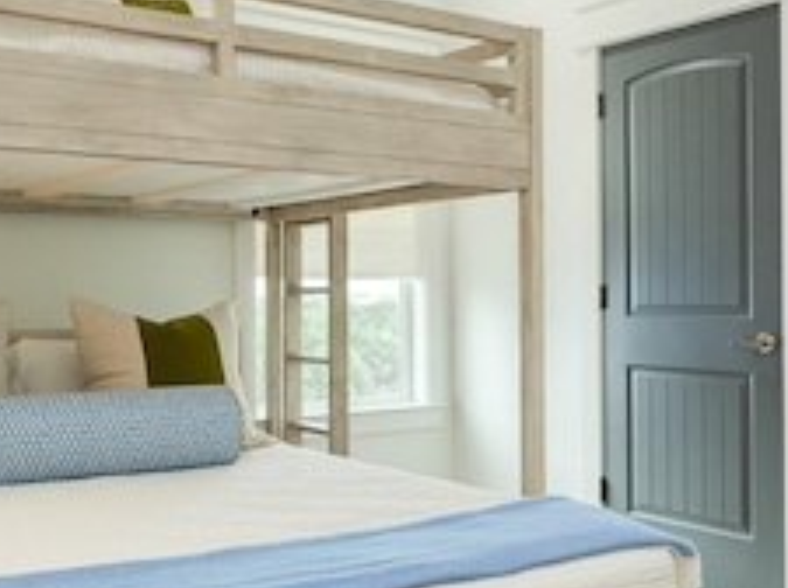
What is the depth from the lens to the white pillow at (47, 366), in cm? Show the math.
Opposite edges: (12, 366), (80, 366)
True size parallel to the image plane: about 20.5 cm
Apparent size = 80 - 12 = 68 px
Focal length: about 1050 px
Depth = focal length * true size / apparent size = 1050 * 20.5 / 68 = 316.5 cm
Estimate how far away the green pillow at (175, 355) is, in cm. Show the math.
Opposite edges: (141, 351), (222, 352)
True size parallel to the image plane: about 24.4 cm
Apparent size = sqrt((222 - 141)^2 + (352 - 351)^2) = 81 px
Depth = focal length * true size / apparent size = 1050 * 24.4 / 81 = 316.3 cm
